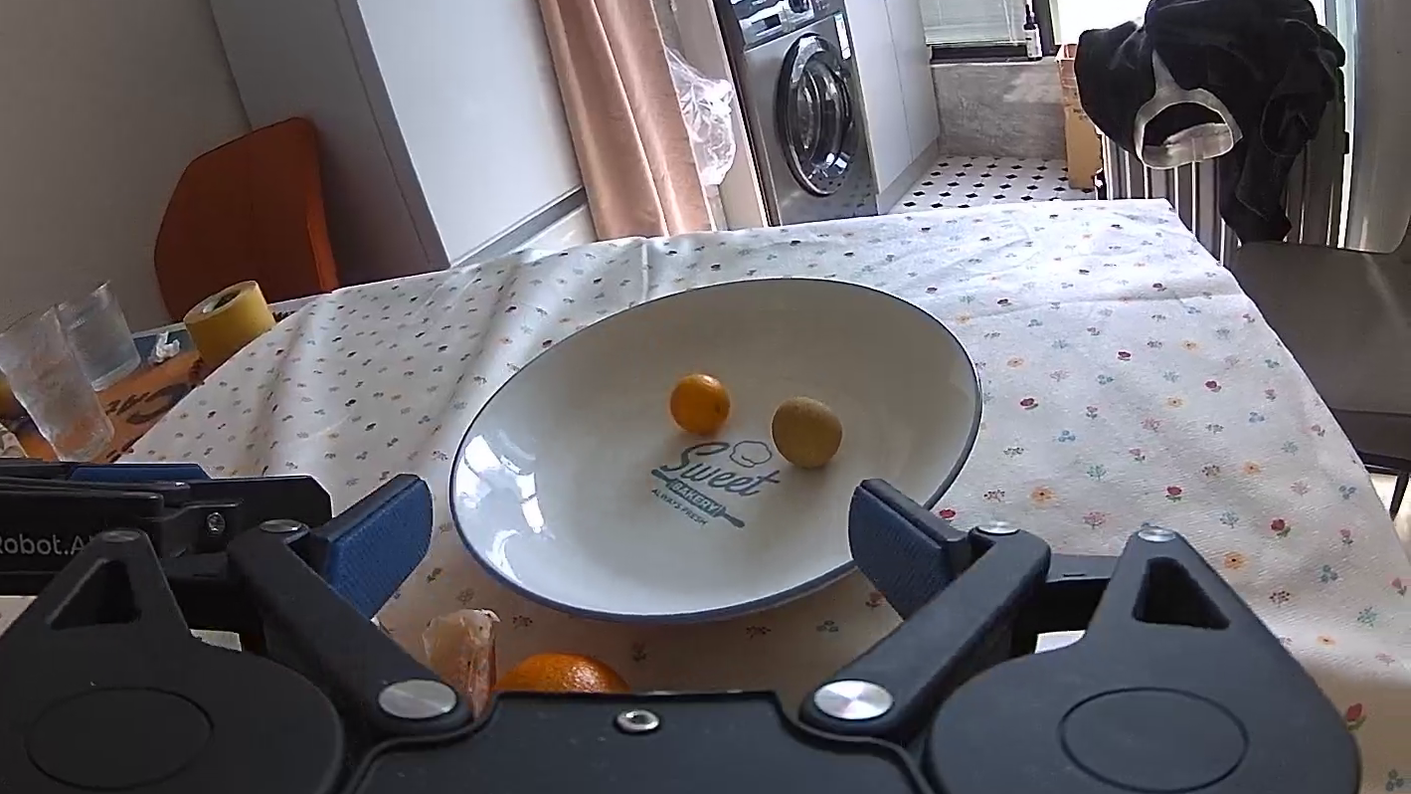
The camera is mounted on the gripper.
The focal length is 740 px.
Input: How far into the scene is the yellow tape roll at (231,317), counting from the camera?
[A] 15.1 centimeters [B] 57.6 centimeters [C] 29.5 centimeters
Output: [B] 57.6 centimeters
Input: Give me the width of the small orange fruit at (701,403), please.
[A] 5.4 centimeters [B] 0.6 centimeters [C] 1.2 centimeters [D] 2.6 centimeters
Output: [D] 2.6 centimeters
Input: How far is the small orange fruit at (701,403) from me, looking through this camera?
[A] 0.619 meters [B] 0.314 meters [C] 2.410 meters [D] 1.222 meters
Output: [B] 0.314 meters
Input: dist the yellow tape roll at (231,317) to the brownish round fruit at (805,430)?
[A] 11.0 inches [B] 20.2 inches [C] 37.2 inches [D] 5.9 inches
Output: [B] 20.2 inches
